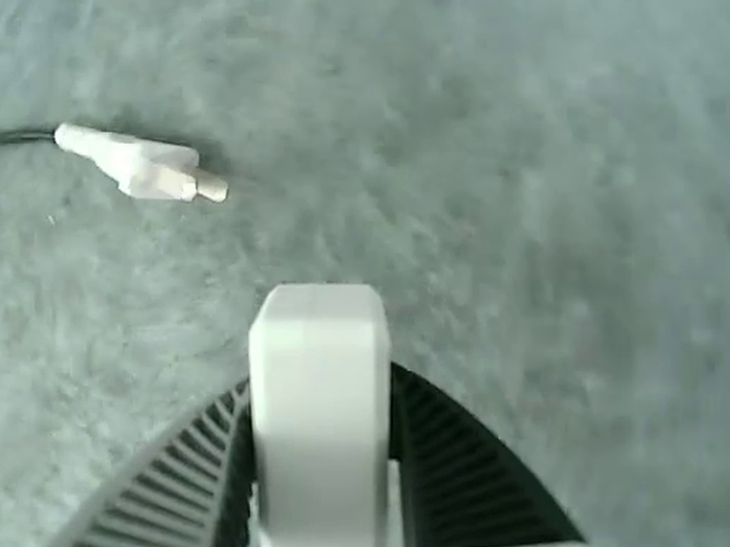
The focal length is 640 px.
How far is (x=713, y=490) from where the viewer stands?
155 mm

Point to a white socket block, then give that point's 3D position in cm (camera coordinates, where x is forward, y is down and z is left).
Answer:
[317,351], at (9.9, 1.2, 0.7)

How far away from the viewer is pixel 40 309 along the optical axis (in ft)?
0.62

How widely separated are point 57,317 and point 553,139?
148 millimetres

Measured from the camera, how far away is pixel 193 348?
181mm

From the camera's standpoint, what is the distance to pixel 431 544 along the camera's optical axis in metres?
0.08

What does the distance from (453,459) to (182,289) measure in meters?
0.11

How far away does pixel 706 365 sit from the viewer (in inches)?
6.18

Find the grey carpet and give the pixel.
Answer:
(590, 152)

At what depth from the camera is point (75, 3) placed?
0.620 feet

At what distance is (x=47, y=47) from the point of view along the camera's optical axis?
0.19 meters

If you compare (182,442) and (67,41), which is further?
(67,41)

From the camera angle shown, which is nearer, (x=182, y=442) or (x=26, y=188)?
(x=182, y=442)

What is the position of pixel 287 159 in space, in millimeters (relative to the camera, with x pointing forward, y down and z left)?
(177, -31, 21)

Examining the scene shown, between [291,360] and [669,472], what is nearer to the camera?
[291,360]

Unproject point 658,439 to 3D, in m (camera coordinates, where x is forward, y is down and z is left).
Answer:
(0.158, 0.041, -0.072)

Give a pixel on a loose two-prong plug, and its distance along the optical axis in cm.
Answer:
[142,166], 16.1 cm

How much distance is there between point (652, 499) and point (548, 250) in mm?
66

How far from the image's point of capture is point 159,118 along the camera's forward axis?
184 millimetres

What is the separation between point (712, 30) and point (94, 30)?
0.17m
